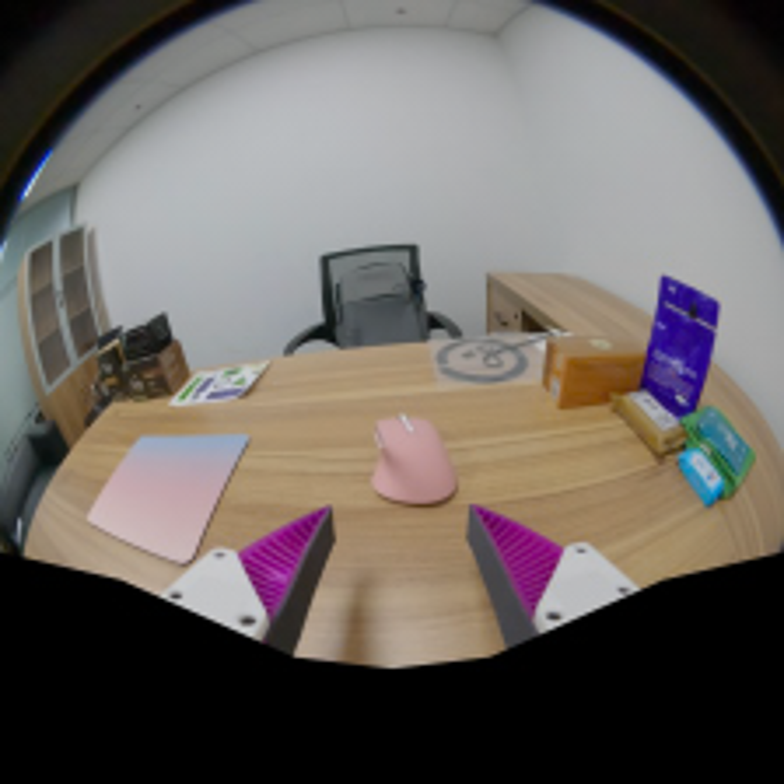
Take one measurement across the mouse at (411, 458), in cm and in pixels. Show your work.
Physical span ~ 6.4 cm
Edge pixels: (379, 458), (446, 458)
Span in pixels = 446 - 379 = 67 px
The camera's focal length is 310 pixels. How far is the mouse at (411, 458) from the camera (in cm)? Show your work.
Distance = focal length * physical span / span in pixels = 310 * 6.4 / 67 = 29.6 cm
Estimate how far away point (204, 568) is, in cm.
7.9
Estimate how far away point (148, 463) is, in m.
0.34
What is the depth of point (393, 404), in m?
0.42
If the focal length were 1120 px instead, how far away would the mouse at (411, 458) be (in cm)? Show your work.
Distance = focal length * physical span / span in pixels = 1120 * 6.4 / 67 = 107.0 cm
